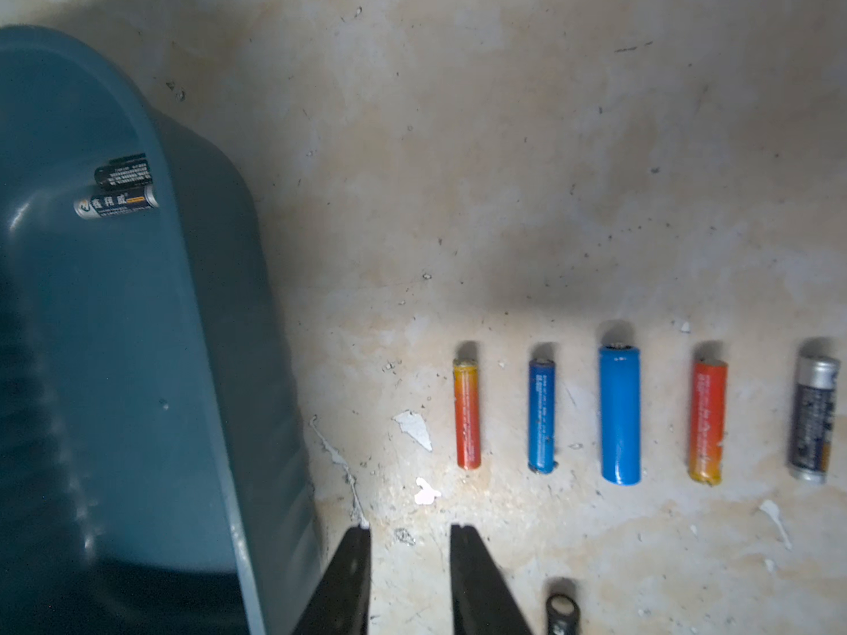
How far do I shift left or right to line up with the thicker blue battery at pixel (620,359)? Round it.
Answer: Best guess: 3 inches right.
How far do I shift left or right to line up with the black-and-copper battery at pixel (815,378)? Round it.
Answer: Best guess: 6 inches right.
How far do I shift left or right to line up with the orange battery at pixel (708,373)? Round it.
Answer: Best guess: 4 inches right.
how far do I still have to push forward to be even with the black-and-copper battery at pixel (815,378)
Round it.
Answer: That'd be 2 inches.
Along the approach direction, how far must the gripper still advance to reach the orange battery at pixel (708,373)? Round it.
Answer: Around 2 inches to go.
